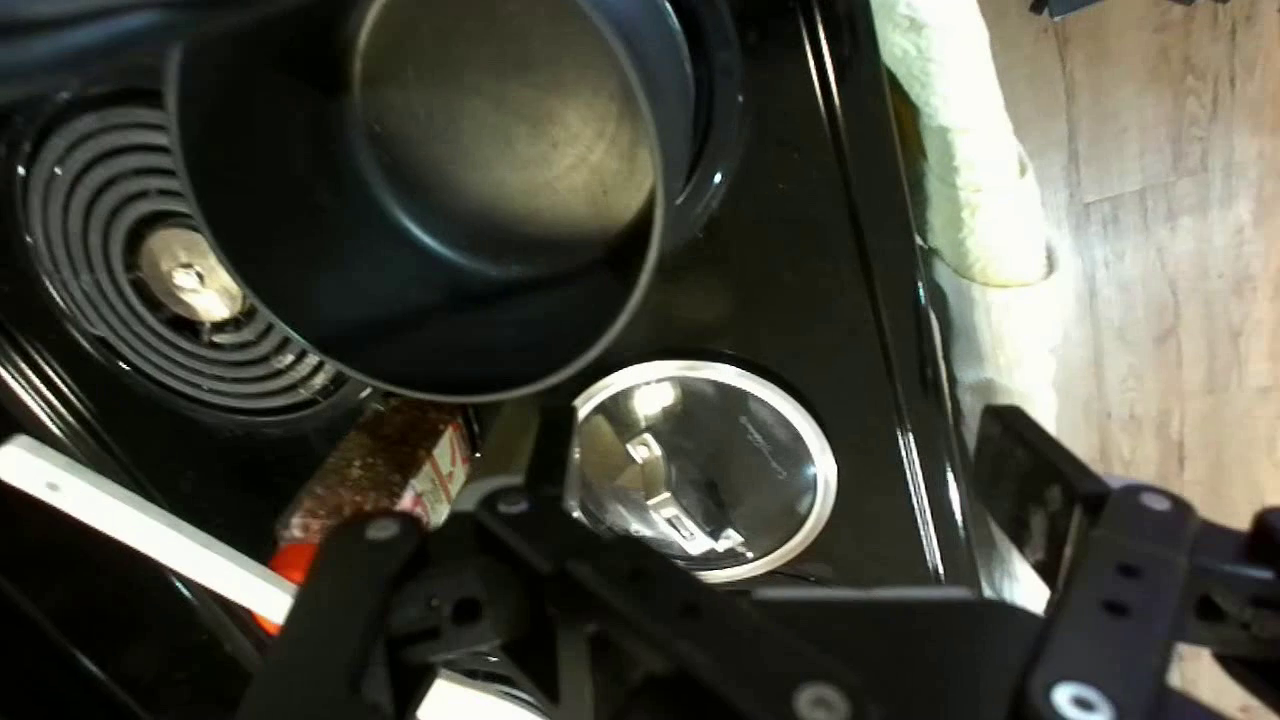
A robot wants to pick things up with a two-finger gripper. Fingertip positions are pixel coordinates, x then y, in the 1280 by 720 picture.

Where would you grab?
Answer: [[643, 507], [722, 475]]

